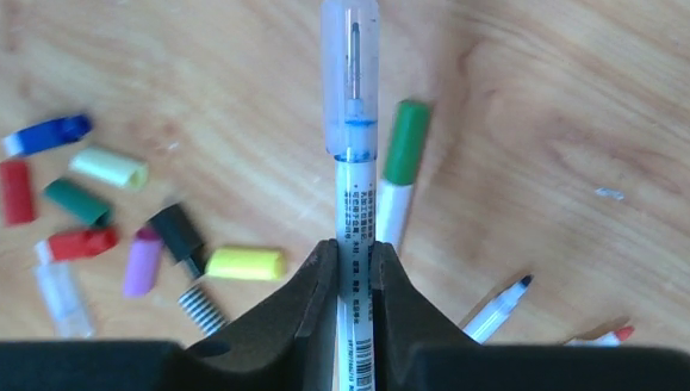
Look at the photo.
> Can you tell how far the green-capped pen at (398,171) is from the camera?
0.190 m
> What's the distance from my viewpoint to the white pen at (353,212)?
0.136 m
> Say the depth of the surface at (248,63).
0.208 m
